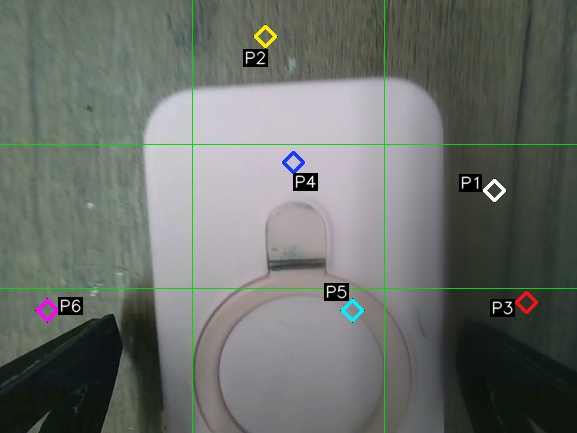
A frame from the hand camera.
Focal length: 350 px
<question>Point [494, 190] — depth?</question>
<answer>Maybe 9.9 cm.</answer>
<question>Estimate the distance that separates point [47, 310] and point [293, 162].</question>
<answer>Just about 8.5 cm.</answer>
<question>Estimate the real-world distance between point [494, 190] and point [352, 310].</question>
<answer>I get 5.3 cm.</answer>
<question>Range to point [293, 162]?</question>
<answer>Its depth is about 8.7 cm.</answer>
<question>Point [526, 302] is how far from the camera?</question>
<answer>I'd estimate 10.1 cm.</answer>
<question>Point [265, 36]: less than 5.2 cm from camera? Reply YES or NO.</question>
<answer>NO</answer>
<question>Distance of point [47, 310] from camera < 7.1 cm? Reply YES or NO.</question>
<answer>NO</answer>
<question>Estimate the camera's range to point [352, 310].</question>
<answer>Point [352, 310] sits about 9.0 cm away.</answer>
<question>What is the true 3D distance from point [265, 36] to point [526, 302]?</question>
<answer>roughly 10.6 cm</answer>
